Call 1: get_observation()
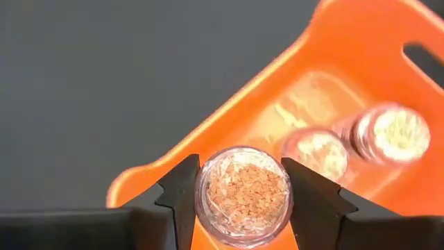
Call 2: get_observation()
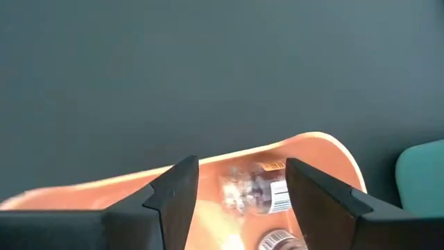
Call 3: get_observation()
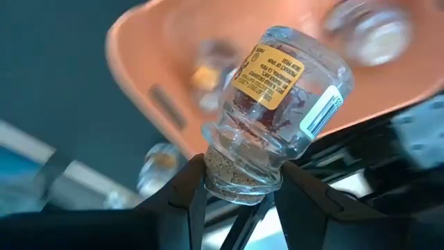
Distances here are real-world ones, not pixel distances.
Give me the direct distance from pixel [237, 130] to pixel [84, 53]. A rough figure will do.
about 20 cm
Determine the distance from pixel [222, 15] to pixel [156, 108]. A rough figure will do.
about 10 cm
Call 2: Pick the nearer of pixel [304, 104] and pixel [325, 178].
pixel [325, 178]
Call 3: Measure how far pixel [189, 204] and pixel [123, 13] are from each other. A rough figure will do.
about 19 cm
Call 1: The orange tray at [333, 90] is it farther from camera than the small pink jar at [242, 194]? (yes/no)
yes
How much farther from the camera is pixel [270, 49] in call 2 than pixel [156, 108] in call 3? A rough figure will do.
6 cm
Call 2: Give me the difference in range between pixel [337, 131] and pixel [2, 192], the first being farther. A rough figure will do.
about 6 cm
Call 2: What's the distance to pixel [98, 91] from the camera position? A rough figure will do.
about 19 cm
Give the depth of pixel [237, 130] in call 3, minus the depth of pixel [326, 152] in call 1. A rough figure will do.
-6 cm
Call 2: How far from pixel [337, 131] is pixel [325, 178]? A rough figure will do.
about 17 cm
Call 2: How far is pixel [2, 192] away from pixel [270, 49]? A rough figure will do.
about 26 cm
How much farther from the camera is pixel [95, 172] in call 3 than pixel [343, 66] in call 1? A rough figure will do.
14 cm
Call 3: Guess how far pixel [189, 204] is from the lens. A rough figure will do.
about 6 cm
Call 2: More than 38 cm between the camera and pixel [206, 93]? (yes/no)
no
